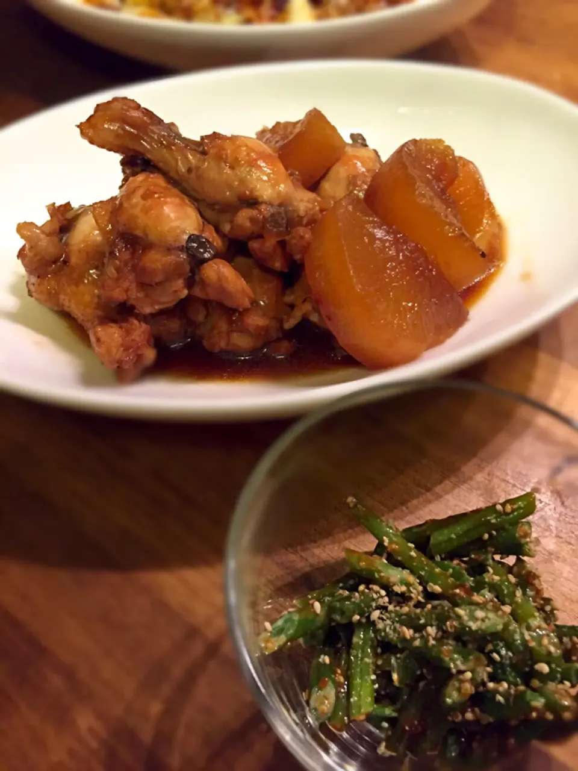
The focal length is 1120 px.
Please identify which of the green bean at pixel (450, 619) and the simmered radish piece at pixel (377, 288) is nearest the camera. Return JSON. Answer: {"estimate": "green bean"}
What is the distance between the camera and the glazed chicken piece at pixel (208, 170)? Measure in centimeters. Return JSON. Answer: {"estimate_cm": 39.0}
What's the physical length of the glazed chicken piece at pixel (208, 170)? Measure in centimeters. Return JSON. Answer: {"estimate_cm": 8.7}
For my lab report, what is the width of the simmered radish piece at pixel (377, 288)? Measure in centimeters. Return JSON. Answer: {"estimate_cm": 4.2}
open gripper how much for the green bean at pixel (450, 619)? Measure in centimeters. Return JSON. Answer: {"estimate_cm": 0.8}
